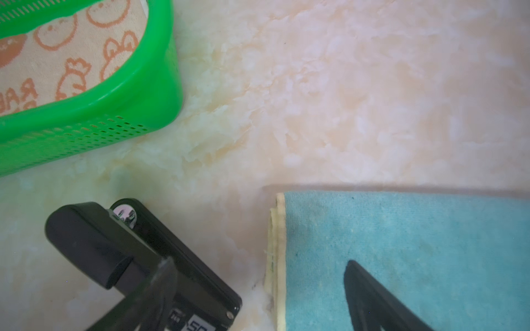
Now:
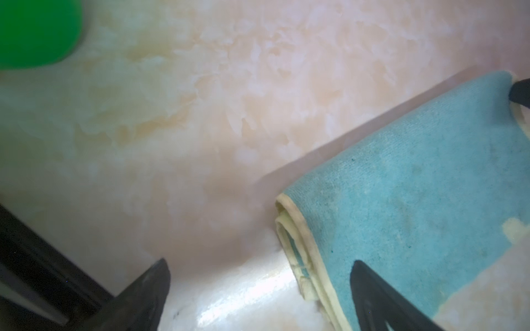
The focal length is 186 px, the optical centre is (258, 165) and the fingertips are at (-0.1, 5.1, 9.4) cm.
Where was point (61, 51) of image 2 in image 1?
[172, 116]
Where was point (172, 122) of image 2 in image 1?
[237, 145]
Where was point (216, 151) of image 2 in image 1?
[269, 160]
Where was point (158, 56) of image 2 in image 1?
[224, 105]
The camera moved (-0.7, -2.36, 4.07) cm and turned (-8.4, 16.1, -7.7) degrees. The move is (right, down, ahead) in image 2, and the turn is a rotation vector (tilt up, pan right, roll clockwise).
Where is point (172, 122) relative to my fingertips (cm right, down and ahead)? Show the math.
In image 1: (237, 145)
Lens distortion: small
Corrected for the turn = (237, 145) rotated by (8.4, -16.1, 7.7) degrees = (185, 107)
Shift in y = 107 − 122 = -15 px
Pixels from centre = 107 − 165 = -58 px
Depth = (focal length × move down − pixels from centre × move ahead) ÷ shift = (186 × (-2.36) − (-58) × 4.07) ÷ (-15) = (-438.96 − (-236.06)) ÷ (-15) = -202.9 ÷ (-15) = 13.5 cm
Right of the camera ≈ -6.2 cm
Down from the camera ≈ -2.9 cm
From the fingertips = (right, down, depth) − fingertips = (-6.2, -2.9, 13.5) − (-0.1, 5.1, 9.4) = (-6.1, -8.0, 4.1) cm
Between the fingers? no
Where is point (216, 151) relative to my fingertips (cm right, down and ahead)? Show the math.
In image 1: (269, 160)
Lens distortion: small
Corrected for the turn = (269, 160) rotated by (8.4, -16.1, 7.7) degrees = (218, 130)
Shift in y = 130 − 151 = -21 px
Pixels from centre = 130 − 165 = -35 px
Depth = (focal length × move down − pixels from centre × move ahead) ÷ shift = (186 × (-2.36) − (-35) × 4.07) ÷ (-21) = (-438.96 − (-142.45)) ÷ (-21) = -296.51 ÷ (-21) = 14.1 cm
Right of the camera = (x − centre x) × depth ÷ focal length = (216 − 258) × 14.1 ÷ 186 = -3.2 cm
Down from the camera = (y − centre y) × depth ÷ focal length = (151 − 165) × 14.1 ÷ 186 = -1.1 cm
From the fingertips = (right, down, depth) − fingertips = (-3.2, -1.1, 14.1) − (-0.1, 5.1, 9.4) = (-3.1, -6.2, 4.7) cm
Between the fingers? no
